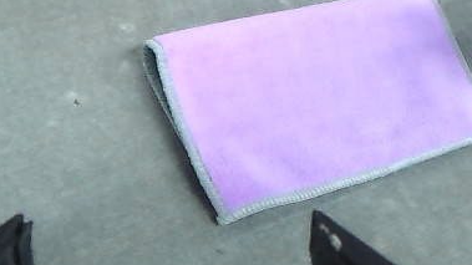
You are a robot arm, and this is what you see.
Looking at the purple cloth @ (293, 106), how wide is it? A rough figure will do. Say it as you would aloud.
thirteen centimetres
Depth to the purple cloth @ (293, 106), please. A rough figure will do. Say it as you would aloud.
thirty-seven centimetres
